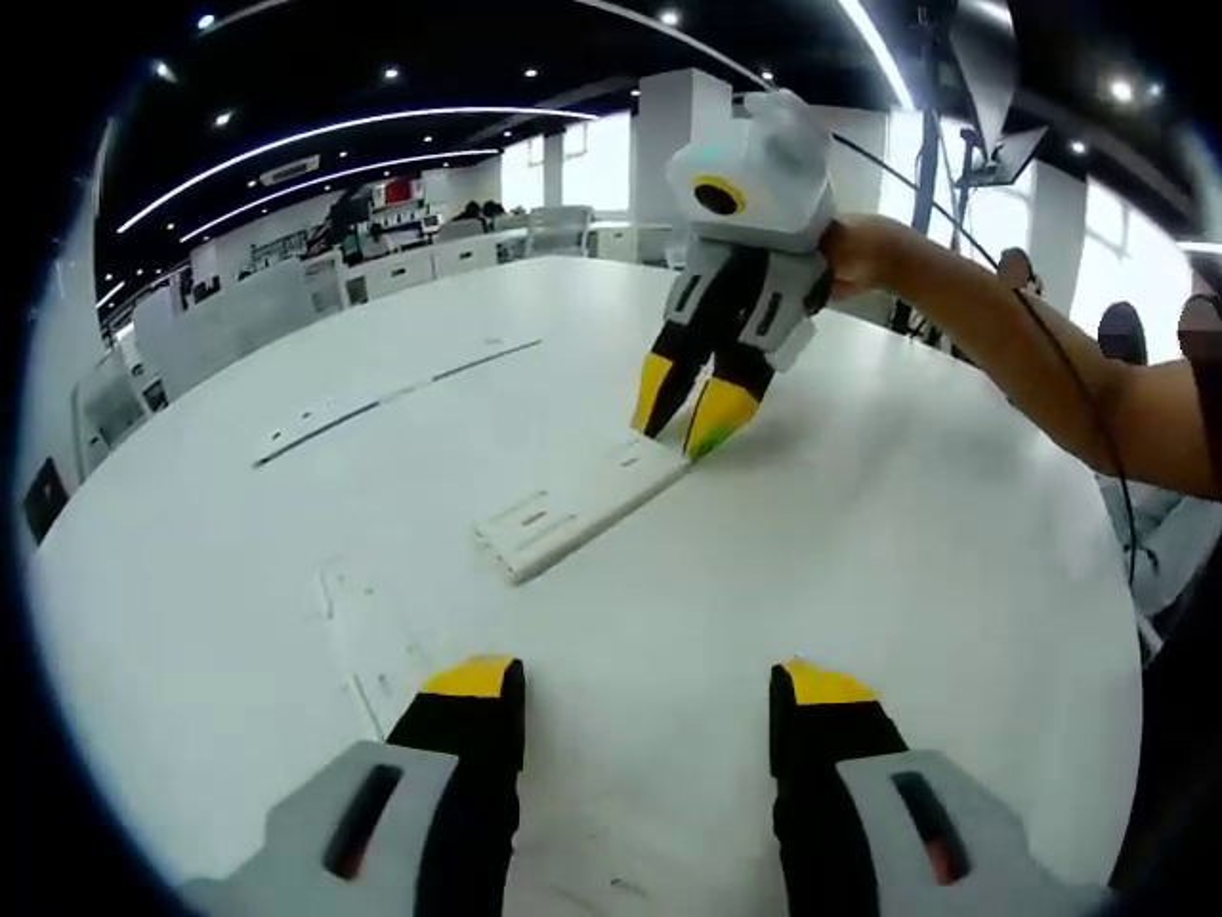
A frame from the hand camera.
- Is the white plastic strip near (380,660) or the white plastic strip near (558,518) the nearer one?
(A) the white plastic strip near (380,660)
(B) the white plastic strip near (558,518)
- A
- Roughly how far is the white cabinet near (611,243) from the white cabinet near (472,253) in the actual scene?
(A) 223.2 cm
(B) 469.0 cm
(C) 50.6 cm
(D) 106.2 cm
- D
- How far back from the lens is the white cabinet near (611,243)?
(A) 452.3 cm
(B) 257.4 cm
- B
